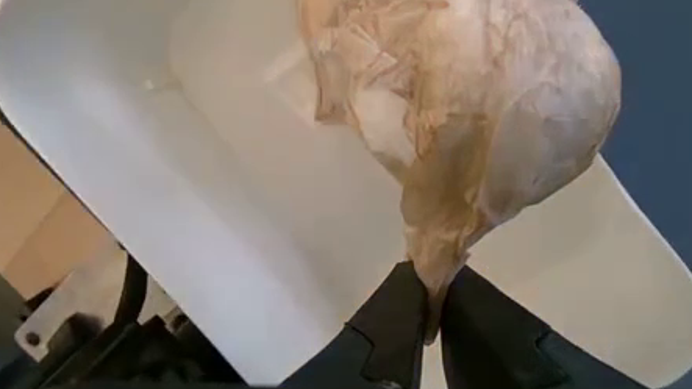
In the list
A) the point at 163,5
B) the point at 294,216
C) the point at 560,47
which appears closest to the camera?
the point at 560,47

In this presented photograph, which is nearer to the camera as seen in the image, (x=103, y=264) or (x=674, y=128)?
(x=674, y=128)

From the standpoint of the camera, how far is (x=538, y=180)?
0.080 m

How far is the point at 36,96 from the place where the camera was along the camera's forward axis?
18.8 cm

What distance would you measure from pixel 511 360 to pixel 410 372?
0.014m

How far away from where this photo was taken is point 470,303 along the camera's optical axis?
83mm

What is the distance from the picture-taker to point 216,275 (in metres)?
0.212

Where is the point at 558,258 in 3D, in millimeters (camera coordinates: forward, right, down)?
(221, 95, 29)

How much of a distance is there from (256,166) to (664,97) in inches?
6.86

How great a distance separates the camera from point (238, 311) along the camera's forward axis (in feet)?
0.680

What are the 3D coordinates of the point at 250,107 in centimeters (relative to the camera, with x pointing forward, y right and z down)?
(23.2, -4.3, -4.0)

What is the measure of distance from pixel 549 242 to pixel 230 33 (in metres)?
0.167

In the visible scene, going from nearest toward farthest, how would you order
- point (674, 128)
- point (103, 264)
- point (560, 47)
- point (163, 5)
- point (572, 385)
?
point (572, 385)
point (560, 47)
point (674, 128)
point (163, 5)
point (103, 264)

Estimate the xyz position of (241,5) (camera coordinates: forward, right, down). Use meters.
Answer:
(0.215, -0.044, -0.080)

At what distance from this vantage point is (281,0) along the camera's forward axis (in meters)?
0.209

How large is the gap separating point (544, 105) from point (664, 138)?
0.484ft

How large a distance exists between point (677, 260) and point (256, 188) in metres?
0.190

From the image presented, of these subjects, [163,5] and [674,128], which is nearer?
[674,128]

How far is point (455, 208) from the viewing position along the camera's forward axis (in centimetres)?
8.3

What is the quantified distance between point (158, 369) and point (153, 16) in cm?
14.4

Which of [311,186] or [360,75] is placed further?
[311,186]

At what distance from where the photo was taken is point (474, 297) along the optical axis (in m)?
0.085

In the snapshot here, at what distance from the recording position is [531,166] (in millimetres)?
79
